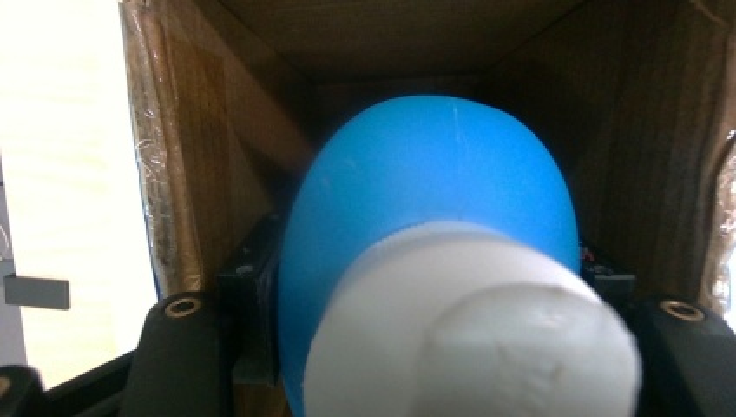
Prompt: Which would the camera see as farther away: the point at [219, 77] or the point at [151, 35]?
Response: The point at [219, 77] lies farther out.

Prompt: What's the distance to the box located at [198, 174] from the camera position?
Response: I'd say 2.7 in.

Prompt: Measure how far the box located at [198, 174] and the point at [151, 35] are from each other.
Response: That's roughly 0.9 in.

